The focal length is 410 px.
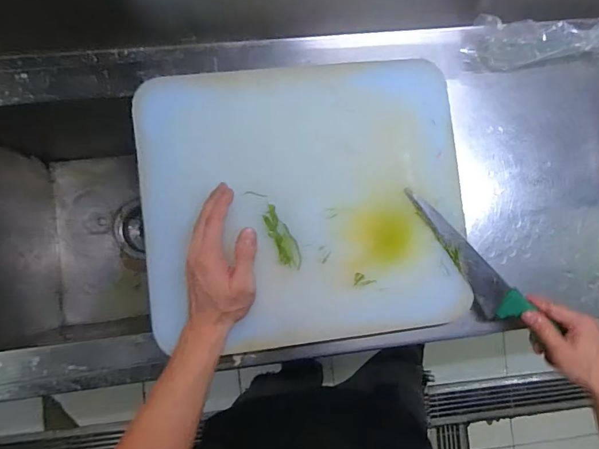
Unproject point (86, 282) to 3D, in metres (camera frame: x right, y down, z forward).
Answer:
(-0.383, 0.110, 0.843)

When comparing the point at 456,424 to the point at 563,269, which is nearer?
the point at 563,269

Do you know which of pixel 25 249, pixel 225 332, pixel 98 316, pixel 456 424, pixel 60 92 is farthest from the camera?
pixel 456 424

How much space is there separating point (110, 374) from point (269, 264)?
0.786 ft

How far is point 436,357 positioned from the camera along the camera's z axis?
133.6 cm

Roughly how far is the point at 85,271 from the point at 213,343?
19.66 inches

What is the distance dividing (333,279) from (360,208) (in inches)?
3.81

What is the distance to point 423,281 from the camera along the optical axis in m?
0.509

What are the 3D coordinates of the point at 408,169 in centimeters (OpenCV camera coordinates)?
(14.1, -7.1, 51.8)

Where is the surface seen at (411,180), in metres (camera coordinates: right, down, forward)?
(0.145, -0.056, 0.515)

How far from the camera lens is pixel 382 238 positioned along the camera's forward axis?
20.20 inches

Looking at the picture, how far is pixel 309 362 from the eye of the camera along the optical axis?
119.6cm

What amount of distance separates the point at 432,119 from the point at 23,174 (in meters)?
0.679

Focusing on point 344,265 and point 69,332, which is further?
point 69,332

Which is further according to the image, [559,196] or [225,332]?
[559,196]

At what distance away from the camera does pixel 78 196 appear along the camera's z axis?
0.852 meters

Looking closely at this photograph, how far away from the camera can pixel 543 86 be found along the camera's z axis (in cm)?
53.7

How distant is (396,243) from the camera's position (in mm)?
510

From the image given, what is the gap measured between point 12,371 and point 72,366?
0.070 meters

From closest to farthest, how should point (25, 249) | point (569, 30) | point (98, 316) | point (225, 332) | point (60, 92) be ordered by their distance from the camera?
point (225, 332) < point (569, 30) < point (60, 92) < point (25, 249) < point (98, 316)

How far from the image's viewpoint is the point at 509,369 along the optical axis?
127.2 centimetres

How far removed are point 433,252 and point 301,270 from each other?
0.548ft

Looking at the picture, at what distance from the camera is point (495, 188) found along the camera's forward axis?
21.10 inches
